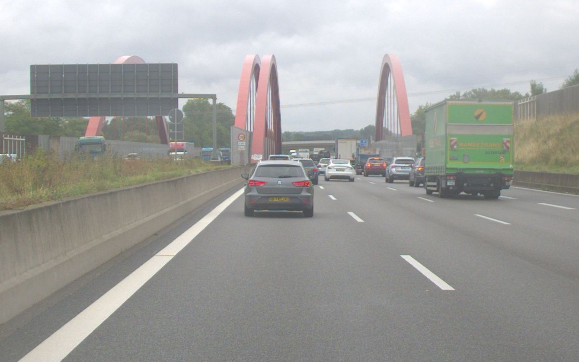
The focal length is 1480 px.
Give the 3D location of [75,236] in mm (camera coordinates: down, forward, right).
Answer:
(643, 17329, -2495)

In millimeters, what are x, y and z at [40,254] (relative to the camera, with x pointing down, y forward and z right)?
(728, 14865, -2493)

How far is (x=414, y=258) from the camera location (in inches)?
888

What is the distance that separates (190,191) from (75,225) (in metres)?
18.9

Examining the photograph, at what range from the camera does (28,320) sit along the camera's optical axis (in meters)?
13.4

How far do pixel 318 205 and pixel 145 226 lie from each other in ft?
32.6

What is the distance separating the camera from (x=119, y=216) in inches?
859

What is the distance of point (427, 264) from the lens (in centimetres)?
2111

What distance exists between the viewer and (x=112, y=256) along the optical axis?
2014 centimetres

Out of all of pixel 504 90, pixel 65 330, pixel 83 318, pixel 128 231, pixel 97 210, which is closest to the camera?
pixel 65 330

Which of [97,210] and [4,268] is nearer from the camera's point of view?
[4,268]

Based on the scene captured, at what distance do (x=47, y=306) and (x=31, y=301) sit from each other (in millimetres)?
679

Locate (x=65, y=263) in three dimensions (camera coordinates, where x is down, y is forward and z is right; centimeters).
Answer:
(90, 1628, -246)

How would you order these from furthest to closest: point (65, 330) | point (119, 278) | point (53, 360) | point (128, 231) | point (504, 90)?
point (504, 90), point (128, 231), point (119, 278), point (65, 330), point (53, 360)

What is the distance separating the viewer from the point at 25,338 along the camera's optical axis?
12258 millimetres

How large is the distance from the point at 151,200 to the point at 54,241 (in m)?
10.8

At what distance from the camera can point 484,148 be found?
54.5 m

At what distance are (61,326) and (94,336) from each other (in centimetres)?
70

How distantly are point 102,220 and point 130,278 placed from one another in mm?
1928

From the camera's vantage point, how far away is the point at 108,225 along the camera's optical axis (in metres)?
20.4

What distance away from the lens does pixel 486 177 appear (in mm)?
54724

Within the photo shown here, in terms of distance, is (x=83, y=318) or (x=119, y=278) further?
(x=119, y=278)

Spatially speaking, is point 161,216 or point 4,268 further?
point 161,216
